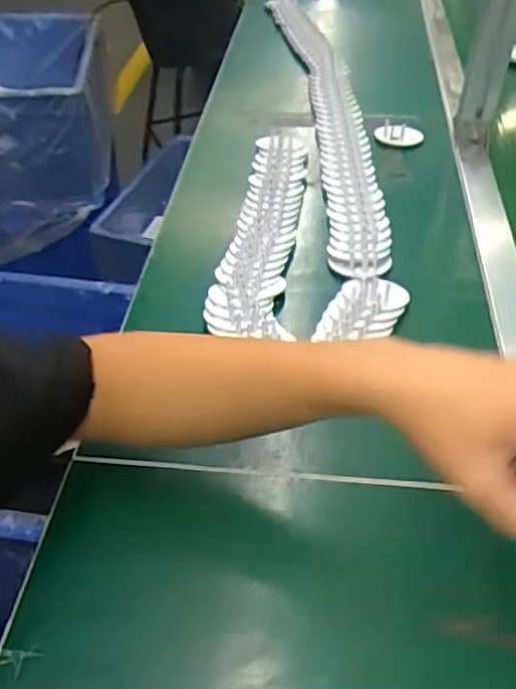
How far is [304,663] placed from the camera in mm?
400

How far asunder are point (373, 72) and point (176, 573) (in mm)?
855

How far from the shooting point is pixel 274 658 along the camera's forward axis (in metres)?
0.403

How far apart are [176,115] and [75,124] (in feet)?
2.669

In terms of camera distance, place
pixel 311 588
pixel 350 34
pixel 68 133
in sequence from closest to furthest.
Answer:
pixel 311 588 → pixel 350 34 → pixel 68 133

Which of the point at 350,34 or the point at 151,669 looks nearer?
the point at 151,669

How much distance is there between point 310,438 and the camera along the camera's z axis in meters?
0.507

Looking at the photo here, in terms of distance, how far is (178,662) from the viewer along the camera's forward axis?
15.66 inches

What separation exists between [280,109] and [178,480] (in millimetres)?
642

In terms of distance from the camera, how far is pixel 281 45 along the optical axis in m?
1.130

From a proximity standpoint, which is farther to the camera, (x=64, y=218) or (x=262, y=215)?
(x=64, y=218)

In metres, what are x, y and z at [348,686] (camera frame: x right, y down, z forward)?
(0.056, 0.209, 0.390)

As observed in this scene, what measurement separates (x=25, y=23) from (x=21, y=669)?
1.609 m

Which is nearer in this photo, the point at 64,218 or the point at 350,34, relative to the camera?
the point at 350,34

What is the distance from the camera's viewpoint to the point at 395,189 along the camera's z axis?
81.5 cm

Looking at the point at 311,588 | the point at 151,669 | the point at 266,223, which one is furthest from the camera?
the point at 266,223

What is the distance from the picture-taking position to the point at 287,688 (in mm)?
390

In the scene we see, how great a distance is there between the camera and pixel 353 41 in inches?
45.37

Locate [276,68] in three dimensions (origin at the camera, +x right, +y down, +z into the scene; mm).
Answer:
(30, -449, 1091)

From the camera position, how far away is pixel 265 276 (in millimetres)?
645

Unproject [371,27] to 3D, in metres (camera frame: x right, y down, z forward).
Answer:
(0.195, -0.542, 1.152)

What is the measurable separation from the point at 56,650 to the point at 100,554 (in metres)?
0.066

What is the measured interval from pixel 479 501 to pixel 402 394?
0.070m
